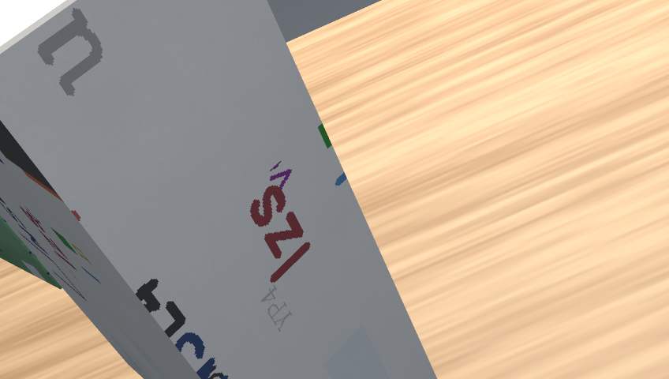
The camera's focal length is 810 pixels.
spatial distance the spot at pixel [244, 317] to the spot at pixel [601, 371] (inches): 5.7
closest to lens, the spot at pixel [601, 371] or the spot at pixel [566, 46]: spot at pixel [601, 371]
the spot at pixel [526, 314] z-depth (inches): 12.2
depth reading for the spot at pixel [543, 73] (inches): 16.2
the spot at pixel [244, 317] vs the spot at pixel [346, 170] nearer: spot at pixel [244, 317]
the spot at pixel [96, 339] depth value (inches): 15.0
